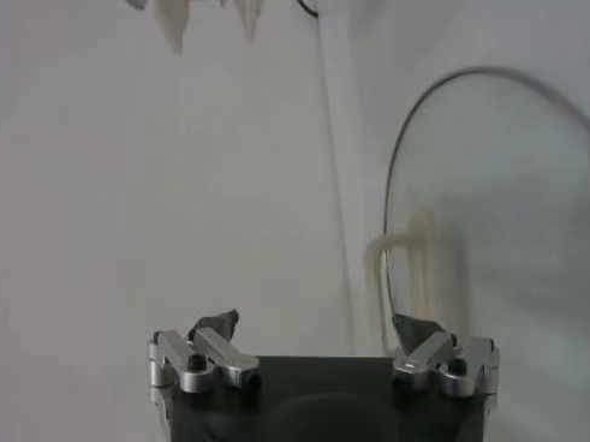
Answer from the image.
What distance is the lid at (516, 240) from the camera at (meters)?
0.227 m

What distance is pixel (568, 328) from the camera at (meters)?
0.197 m

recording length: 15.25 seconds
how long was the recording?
15.25 seconds

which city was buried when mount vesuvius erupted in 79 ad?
pompeii

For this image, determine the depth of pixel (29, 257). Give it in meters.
0.559 m

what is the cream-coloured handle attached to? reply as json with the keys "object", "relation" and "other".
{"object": "cream-coloured handle", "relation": "on", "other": "round see-through piece with a thin dark rim"}

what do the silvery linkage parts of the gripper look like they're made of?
metal, by the look of it

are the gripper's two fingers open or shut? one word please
open

